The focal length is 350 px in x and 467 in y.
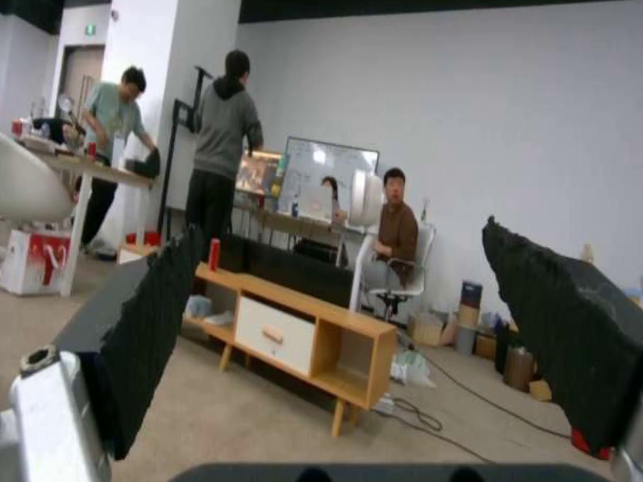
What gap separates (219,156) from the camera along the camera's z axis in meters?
2.737

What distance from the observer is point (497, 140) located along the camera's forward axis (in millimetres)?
4043

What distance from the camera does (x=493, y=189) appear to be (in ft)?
13.236

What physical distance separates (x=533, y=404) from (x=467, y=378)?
46.8 centimetres

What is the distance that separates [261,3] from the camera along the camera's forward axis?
5.679 meters

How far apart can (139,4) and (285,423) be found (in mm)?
4326

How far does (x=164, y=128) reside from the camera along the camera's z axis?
3.956 metres

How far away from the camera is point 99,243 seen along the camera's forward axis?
3.824 metres

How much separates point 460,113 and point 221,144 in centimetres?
297.9

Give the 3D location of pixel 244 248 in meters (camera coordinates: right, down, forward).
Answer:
(-0.483, 0.033, 2.145)

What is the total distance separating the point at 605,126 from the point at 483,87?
1.239 meters

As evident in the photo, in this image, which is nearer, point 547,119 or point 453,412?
point 453,412

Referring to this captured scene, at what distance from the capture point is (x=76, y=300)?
2.276 metres

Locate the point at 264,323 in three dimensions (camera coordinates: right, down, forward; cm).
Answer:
(-28.4, 30.6, 171.4)

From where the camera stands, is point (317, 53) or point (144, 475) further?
point (317, 53)

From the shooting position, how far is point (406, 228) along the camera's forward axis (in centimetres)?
302.7

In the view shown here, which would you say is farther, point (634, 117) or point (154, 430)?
point (634, 117)

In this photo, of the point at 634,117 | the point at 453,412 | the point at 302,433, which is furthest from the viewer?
the point at 634,117

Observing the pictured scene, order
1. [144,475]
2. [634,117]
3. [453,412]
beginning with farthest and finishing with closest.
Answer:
1. [634,117]
2. [453,412]
3. [144,475]

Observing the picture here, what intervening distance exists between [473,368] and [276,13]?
480.7cm

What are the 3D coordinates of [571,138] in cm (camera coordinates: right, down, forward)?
(266.7, -82.1, 371.8)

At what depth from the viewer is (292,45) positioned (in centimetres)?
542.1

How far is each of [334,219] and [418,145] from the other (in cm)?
199.7
